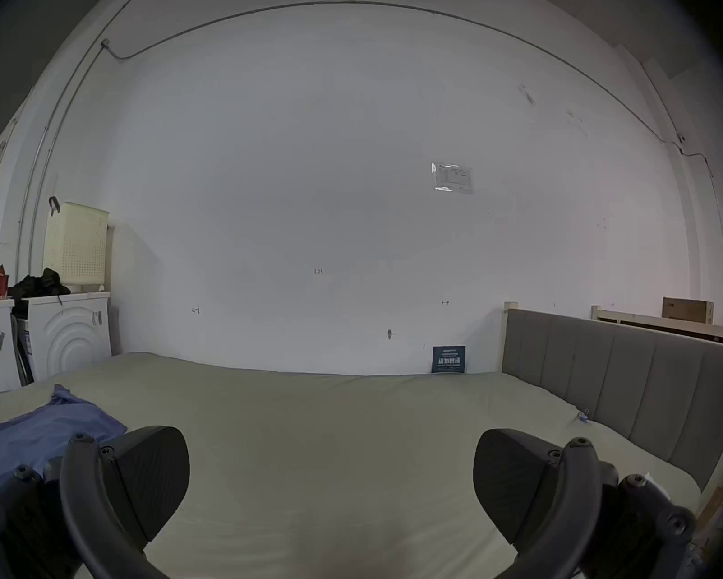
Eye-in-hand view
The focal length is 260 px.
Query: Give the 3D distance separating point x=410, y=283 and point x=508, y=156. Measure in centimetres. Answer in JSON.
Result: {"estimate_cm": 100.0}
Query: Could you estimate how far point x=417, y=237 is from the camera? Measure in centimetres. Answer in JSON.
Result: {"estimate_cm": 119.9}
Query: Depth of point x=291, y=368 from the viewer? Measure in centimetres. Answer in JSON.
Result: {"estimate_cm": 114.8}
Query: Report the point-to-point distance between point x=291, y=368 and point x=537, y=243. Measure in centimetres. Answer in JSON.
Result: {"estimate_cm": 149.4}
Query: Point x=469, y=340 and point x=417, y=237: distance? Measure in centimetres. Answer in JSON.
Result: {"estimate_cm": 57.6}
